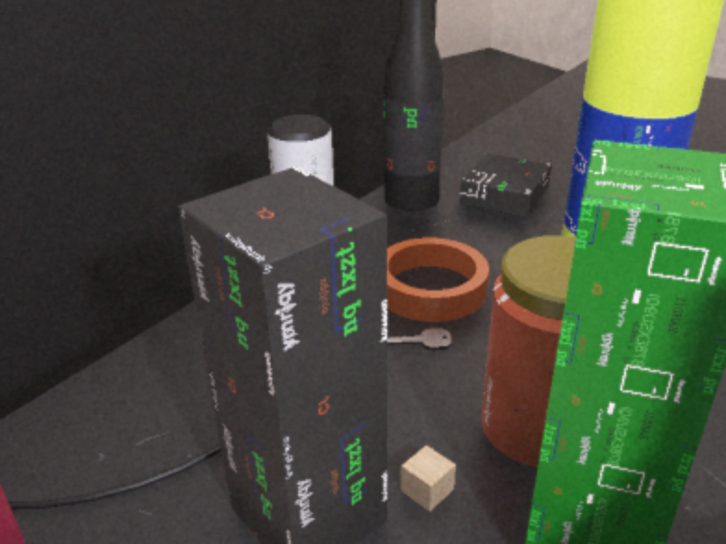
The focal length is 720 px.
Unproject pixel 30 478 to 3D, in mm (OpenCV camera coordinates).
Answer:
(-210, 131, 454)

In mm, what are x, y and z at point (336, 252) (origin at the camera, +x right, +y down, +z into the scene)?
(-11, -8, 300)

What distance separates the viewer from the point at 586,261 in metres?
0.282

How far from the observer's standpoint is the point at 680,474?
0.321 meters

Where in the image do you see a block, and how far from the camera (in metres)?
(428, 478), 0.418 metres

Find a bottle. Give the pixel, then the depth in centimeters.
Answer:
(650,37), 50.9 centimeters

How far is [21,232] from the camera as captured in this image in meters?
0.816

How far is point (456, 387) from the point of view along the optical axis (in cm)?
51.8

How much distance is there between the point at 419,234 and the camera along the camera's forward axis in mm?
710

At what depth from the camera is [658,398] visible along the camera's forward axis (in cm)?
30.4

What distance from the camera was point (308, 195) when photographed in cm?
32.7

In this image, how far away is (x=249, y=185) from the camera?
0.336 meters

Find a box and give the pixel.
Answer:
(639, 356)
